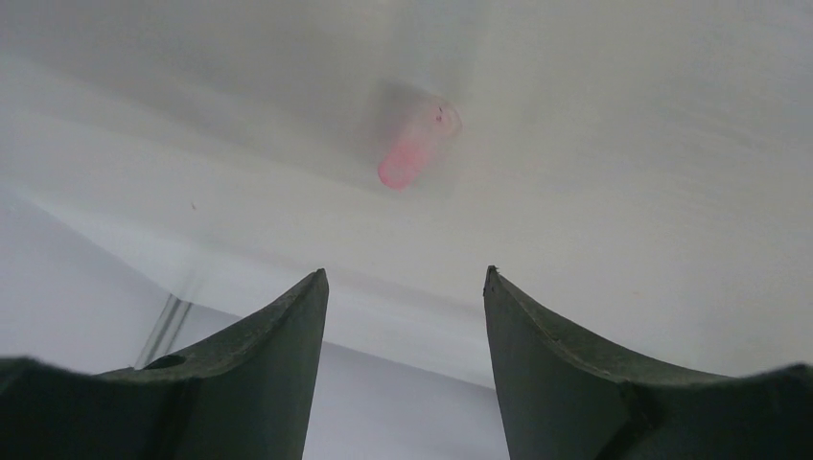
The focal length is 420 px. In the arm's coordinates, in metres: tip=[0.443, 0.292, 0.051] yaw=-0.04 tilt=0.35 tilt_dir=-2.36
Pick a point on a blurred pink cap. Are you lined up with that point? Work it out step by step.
Blurred pink cap: pixel (414, 146)
Where the gripper would land: (428, 189)
Gap right in the picture: about -0.006 m
Gap up in the picture: about 0.027 m
Picture right, in the arm's axes = (cos(yaw), sin(yaw)) = (cos(-0.04), sin(-0.04)) = (0.999, -0.040)
Picture up, in the arm's axes = (-sin(yaw), cos(yaw)) = (0.040, 0.999)
Move = gap right * picture right + gap up * picture up = -0.006 * (0.999, -0.040) + 0.027 * (0.040, 0.999) = (-0.005, 0.027) m
Target = tip + move = (0.443, 0.292) + (-0.005, 0.027) = (0.438, 0.319) m
Length of the move = sqrt((-0.005)^2 + 0.027^2) = 0.027 m
Lined up (within 0.02 m)? 0.027 >= 0.02, so no
